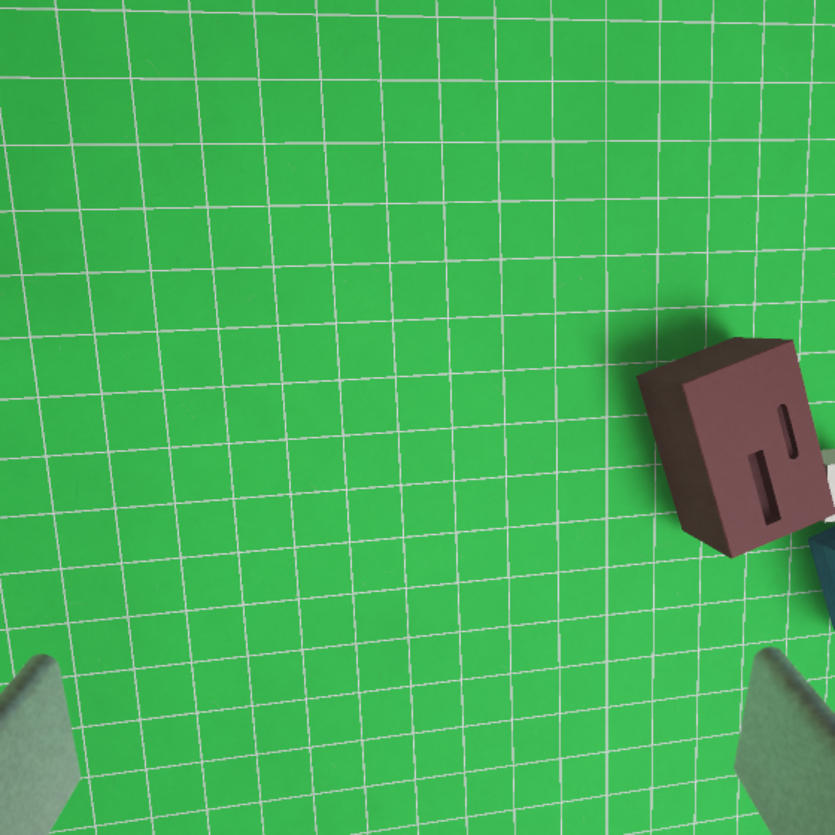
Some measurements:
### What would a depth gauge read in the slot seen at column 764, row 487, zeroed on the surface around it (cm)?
0.7 centimetres.

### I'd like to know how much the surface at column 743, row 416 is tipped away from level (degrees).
0°.

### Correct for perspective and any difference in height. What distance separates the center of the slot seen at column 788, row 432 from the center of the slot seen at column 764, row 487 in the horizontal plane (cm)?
2.9 centimetres.

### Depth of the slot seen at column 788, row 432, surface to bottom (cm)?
0.4 centimetres.

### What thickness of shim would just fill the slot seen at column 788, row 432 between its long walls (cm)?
0.5 centimetres.

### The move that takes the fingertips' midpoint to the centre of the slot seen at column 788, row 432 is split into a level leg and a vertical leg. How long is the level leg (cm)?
21.3 centimetres.

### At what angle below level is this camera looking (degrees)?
78°.

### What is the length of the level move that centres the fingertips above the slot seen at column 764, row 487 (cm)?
20.4 centimetres.

